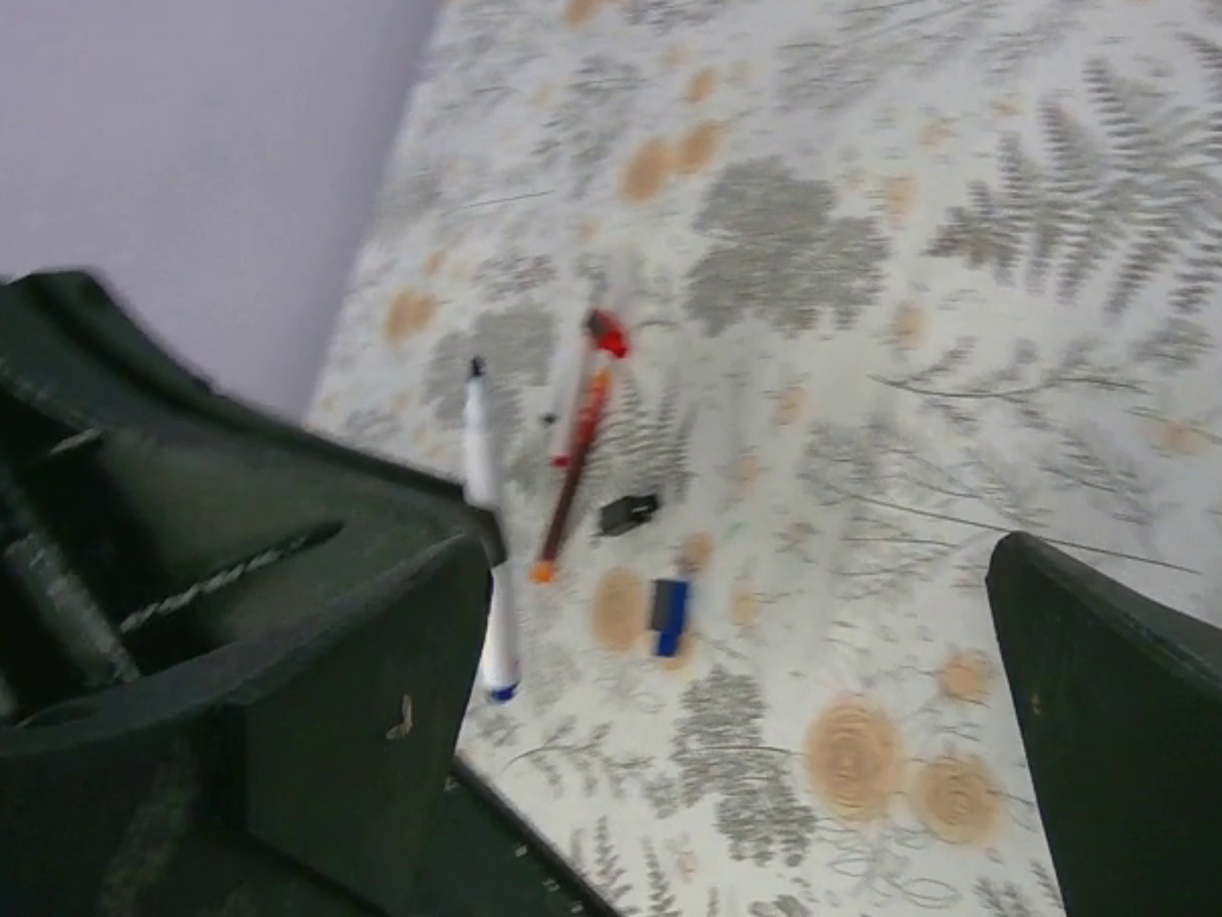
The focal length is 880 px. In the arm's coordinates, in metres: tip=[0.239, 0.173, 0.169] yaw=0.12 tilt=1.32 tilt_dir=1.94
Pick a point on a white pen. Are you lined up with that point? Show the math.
White pen: pixel (486, 501)
Spot straight below the gripper: (1114, 634)
Gap right in the picture ≈ -0.083 m
Gap up in the picture ≈ 0.024 m
Picture right, in the arm's axes = (cos(yaw), sin(yaw)) = (cos(0.12), sin(0.12)) = (0.993, 0.120)
Picture up, in the arm's axes = (-sin(yaw), cos(yaw)) = (-0.120, 0.993)
Move = gap right × picture right + gap up × picture up = -0.083 × (0.993, 0.120) + 0.024 × (-0.120, 0.993) = (-0.085, 0.014) m
New position = tip + move = (0.239, 0.173) + (-0.085, 0.014) = (0.154, 0.187) m
Length of the move = √((-0.085)² + 0.014²) = 0.086 m
Lined up (within 0.02 m)? 0.086 ≥ 0.02, so no
